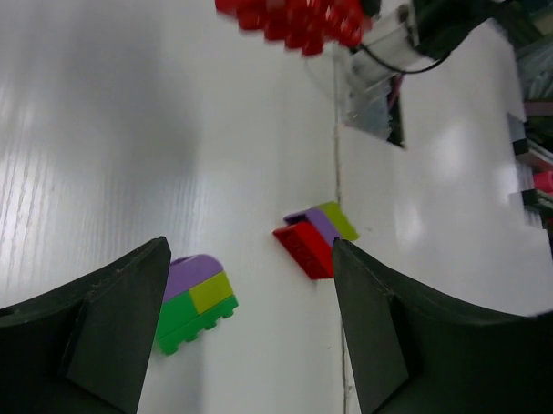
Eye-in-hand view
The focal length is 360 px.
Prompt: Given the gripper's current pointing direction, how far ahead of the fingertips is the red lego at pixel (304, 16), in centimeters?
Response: 3.2 centimeters

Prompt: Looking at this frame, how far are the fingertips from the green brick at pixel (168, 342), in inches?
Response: 4.8 inches

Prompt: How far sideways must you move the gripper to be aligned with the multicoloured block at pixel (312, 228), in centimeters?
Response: right by 5.1 centimeters

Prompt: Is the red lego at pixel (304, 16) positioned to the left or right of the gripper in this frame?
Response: right

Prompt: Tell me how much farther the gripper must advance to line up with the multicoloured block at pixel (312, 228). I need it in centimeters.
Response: 10.9 centimeters

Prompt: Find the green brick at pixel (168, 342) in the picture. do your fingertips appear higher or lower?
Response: higher

